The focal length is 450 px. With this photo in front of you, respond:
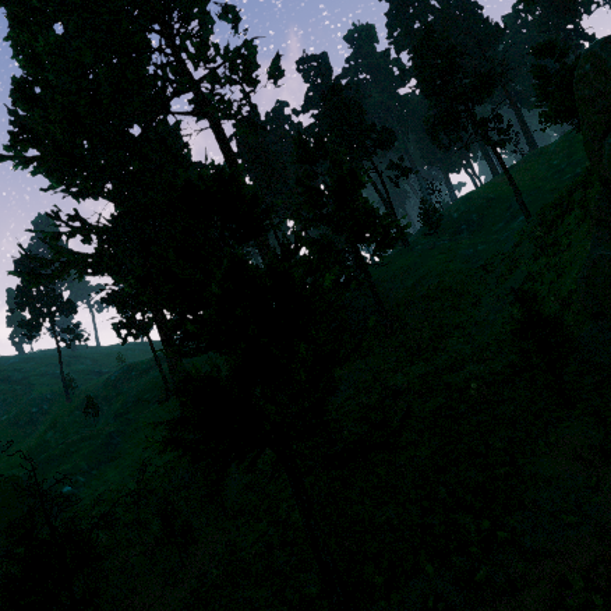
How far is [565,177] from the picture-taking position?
182ft

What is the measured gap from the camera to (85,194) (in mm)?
54595

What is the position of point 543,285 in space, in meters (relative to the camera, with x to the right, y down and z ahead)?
(11.68, -1.06, 22.43)

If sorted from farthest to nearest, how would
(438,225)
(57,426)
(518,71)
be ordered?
(518,71) → (57,426) → (438,225)

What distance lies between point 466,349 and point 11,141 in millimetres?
46259

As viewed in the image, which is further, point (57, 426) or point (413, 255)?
point (57, 426)

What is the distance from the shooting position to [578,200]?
841 inches

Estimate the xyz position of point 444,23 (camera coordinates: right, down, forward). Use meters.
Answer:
(21.23, -43.39, 67.30)

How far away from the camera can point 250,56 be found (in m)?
37.0

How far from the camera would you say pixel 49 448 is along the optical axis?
2305 inches

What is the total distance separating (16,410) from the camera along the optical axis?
2747 inches

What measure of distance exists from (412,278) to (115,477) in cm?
3077

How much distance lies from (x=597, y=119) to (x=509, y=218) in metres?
41.2

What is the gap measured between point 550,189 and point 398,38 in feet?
133

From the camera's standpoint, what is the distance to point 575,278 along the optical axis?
62.1 ft

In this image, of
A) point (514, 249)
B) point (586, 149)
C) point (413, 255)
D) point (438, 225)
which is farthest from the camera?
point (438, 225)

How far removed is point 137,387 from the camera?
65531 mm

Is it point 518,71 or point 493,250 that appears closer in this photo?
point 493,250

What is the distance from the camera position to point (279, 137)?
77.8 metres

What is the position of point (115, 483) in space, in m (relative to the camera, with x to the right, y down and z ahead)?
(-14.79, 13.70, 34.72)

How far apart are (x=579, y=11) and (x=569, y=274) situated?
7509cm

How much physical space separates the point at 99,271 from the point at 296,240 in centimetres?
3499

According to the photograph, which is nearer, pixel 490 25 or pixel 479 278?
pixel 479 278
